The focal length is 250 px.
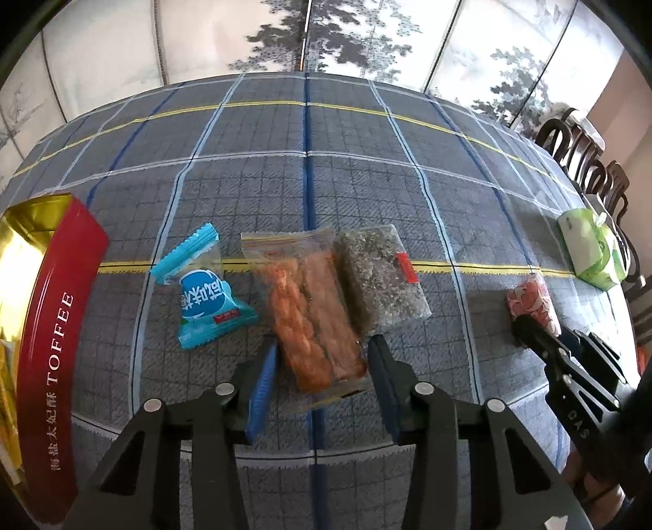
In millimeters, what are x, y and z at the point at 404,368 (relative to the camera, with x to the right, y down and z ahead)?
(30, 34, 86)

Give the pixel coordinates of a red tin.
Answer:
[57,326]

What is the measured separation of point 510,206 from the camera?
8.67 inches

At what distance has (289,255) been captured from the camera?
13.5cm

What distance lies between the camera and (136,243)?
0.459 feet

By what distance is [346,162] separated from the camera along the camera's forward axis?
0.656 ft

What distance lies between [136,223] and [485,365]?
26.9 cm

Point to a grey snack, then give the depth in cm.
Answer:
[379, 277], 12.2 cm

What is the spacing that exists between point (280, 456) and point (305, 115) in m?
0.296

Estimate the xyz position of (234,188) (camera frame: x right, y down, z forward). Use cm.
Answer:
(-6.8, -6.6, 17.0)

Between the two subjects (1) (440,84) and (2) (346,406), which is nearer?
(2) (346,406)

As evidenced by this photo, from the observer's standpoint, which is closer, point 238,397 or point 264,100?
point 238,397

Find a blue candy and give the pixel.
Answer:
(203,285)

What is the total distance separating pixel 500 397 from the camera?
4.99 inches

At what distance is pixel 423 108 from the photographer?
0.978ft

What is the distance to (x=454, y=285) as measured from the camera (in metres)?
0.160

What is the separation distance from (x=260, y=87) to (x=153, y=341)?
1.070 feet

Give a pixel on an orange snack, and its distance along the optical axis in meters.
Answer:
(309, 318), 0.114 meters

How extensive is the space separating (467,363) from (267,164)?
20.7cm

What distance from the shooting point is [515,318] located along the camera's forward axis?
0.148 m
